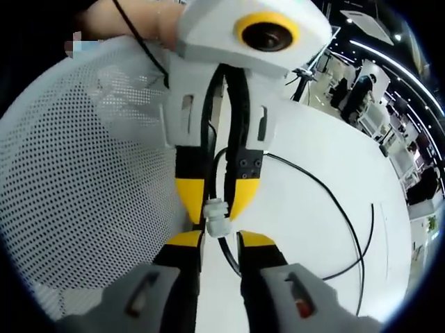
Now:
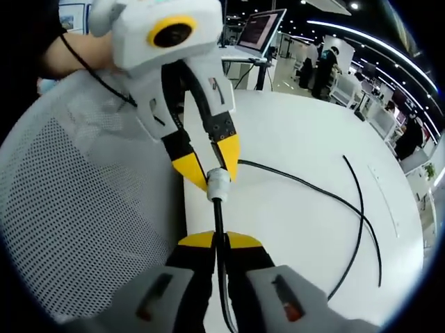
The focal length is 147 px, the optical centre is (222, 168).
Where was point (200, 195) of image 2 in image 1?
hidden
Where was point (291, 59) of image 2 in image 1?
[327, 75]
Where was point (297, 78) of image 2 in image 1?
[330, 96]
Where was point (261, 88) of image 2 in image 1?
[298, 99]
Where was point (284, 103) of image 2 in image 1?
[318, 122]
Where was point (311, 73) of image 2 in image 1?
[345, 94]
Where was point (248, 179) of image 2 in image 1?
[274, 193]
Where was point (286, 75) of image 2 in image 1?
[320, 90]
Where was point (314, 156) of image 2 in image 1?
[337, 184]
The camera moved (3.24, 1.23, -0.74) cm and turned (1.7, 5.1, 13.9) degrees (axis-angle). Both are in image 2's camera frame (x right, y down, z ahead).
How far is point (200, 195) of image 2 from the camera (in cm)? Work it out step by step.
In image 1: hidden, so can't triangulate
Estimated depth: about 23.2 cm
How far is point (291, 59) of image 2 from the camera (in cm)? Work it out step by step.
In image 1: (327, 75)
Lens distortion: too large to triangulate
Estimated depth: about 384.0 cm
